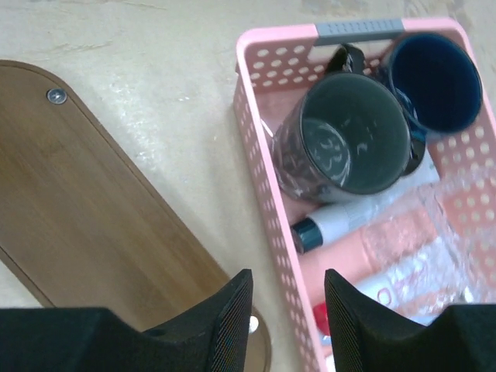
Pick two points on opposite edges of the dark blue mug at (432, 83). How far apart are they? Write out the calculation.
Physical span ≈ 8.8 cm
Opposite edges: (405, 39), (462, 130)
Span in the image = √((462 - 405)² + (130 - 39)²) = 107 px
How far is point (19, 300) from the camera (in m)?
0.234
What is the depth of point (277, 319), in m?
0.287
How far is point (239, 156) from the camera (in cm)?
29.9
